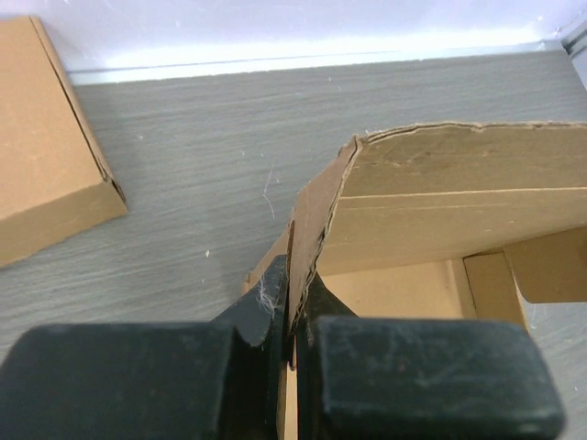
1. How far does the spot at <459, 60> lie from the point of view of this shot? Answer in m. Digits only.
0.522
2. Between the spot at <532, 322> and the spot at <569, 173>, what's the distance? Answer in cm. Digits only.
35.9
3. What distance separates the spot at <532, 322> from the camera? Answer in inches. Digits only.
16.7
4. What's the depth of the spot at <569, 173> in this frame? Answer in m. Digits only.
0.144
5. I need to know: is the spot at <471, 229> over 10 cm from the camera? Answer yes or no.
yes
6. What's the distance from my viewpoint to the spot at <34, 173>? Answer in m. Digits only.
0.288
